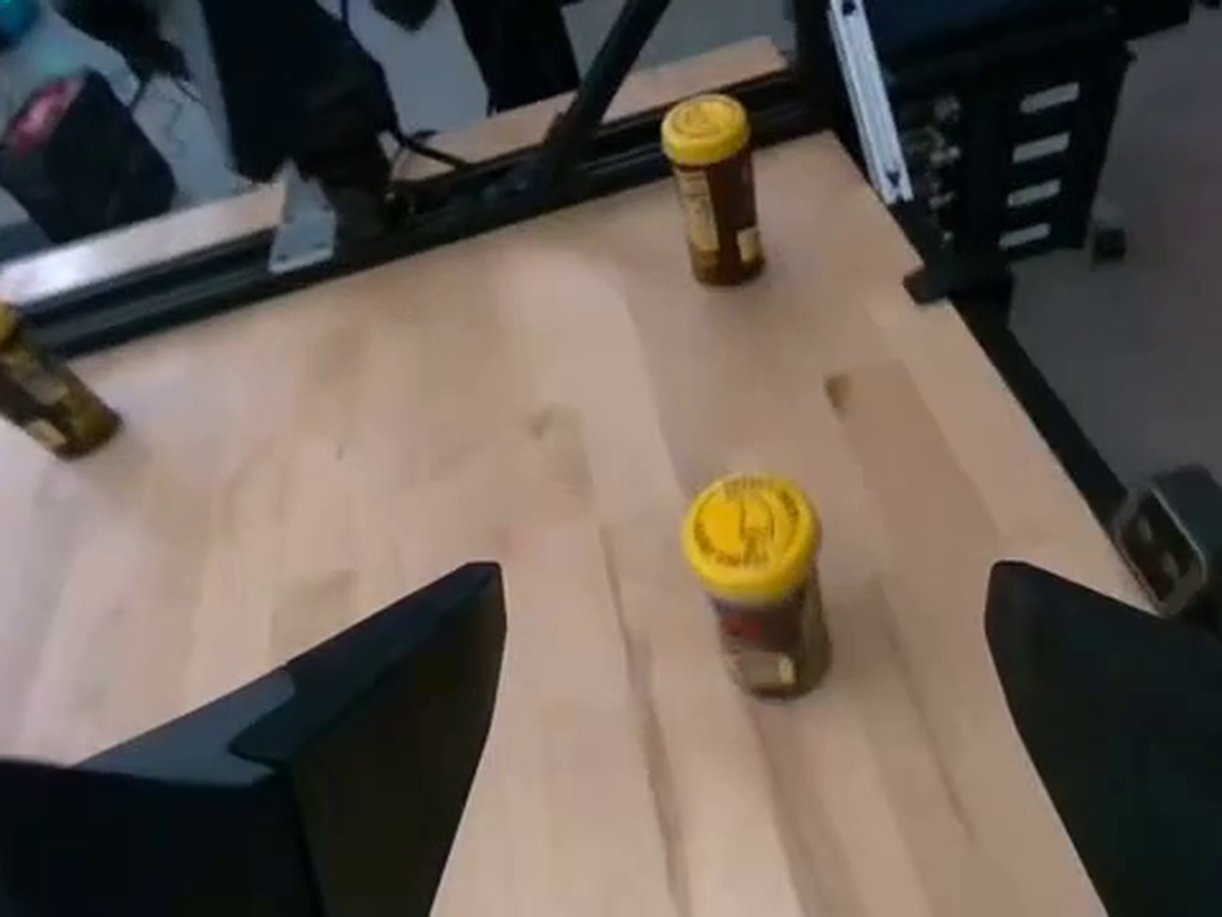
How wide does the yellow-lidded jar at x=752, y=531 measure?
(1) 7.1 cm (2) 1.2 cm (3) 2.2 cm (4) 4.0 cm
-> 4
What's the distance to the yellow-lidded jar at x=752, y=531 from the camera position?
(1) 42.4 cm (2) 29.1 cm
-> 2
